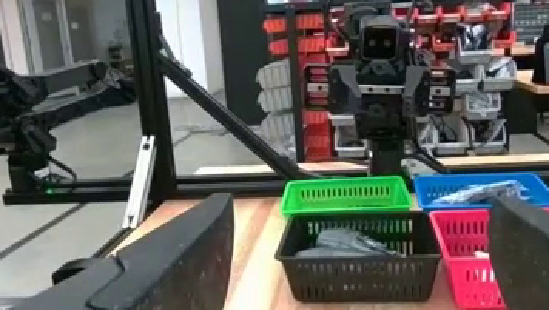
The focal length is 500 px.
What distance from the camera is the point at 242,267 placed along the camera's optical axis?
0.567 metres

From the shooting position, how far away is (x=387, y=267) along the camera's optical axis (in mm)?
439

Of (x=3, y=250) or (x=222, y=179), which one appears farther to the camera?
(x=3, y=250)

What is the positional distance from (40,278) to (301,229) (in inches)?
89.59

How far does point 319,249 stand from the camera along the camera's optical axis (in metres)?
0.486

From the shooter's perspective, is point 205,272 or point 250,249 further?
point 250,249

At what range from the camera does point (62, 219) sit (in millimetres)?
3187

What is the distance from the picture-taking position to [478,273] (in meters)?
0.421

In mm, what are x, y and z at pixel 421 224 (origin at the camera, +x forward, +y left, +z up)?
(521, -156, -73)

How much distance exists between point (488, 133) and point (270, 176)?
1695mm

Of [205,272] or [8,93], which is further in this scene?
[8,93]

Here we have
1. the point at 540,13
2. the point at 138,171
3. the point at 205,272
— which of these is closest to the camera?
the point at 205,272

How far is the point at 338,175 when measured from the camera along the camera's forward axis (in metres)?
0.812

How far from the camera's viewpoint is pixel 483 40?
6.936 feet

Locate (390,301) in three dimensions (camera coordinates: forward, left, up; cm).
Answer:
(45.7, -10.7, -13.4)

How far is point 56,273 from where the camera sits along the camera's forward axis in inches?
23.36

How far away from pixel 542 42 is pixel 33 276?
2.562m

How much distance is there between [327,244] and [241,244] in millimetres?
155

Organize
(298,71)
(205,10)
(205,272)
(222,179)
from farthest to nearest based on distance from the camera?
(205,10) → (298,71) → (222,179) → (205,272)

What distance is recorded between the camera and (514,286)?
0.091 meters

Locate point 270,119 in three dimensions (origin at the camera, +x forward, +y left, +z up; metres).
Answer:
(3.014, 0.017, 0.215)

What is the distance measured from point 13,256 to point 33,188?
2.162 metres

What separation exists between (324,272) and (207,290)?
37.5 centimetres
